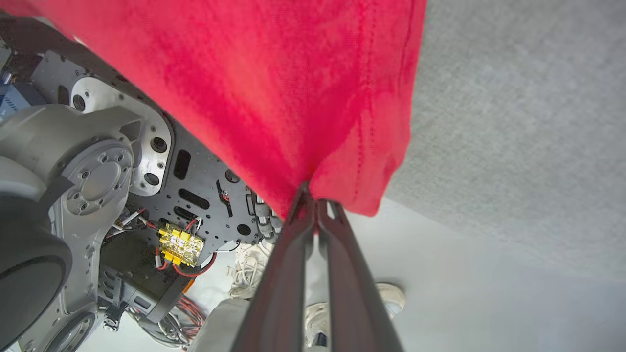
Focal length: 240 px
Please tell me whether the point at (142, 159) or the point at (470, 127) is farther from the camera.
point at (142, 159)
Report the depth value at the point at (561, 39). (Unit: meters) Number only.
0.086
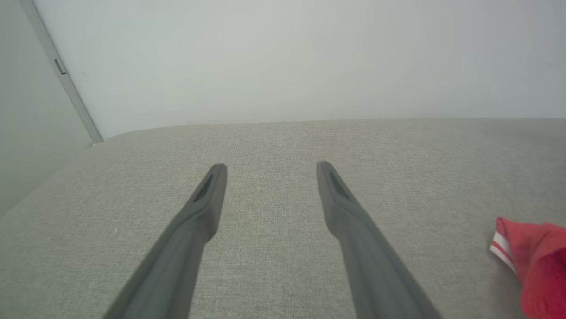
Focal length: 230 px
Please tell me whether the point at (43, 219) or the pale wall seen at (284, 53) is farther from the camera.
pale wall seen at (284, 53)
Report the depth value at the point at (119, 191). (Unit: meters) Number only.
0.276
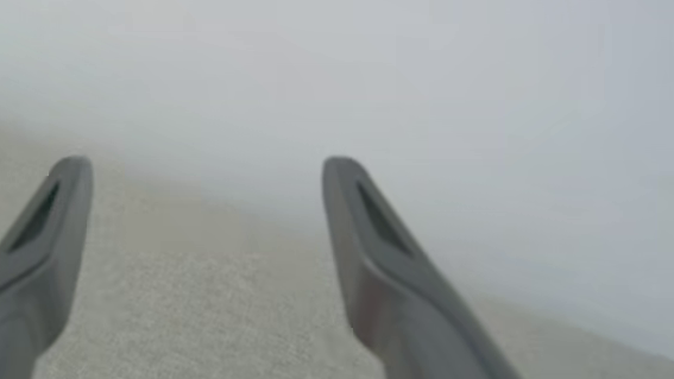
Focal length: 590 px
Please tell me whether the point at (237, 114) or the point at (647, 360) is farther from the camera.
point at (237, 114)
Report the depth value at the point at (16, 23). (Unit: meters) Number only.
0.583
